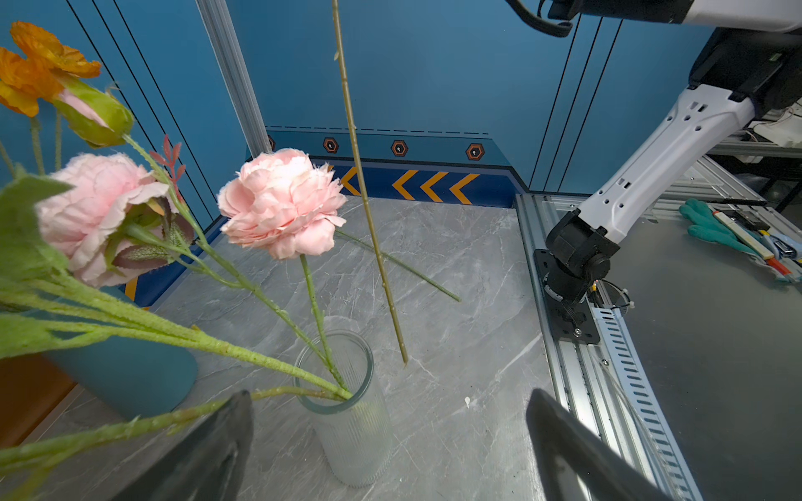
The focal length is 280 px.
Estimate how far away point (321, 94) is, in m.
0.710
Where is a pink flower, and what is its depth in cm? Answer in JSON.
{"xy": [282, 201], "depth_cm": 17.1}
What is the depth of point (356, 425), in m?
0.242
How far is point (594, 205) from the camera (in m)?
0.412
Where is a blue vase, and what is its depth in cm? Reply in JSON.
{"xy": [140, 374], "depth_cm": 35.3}
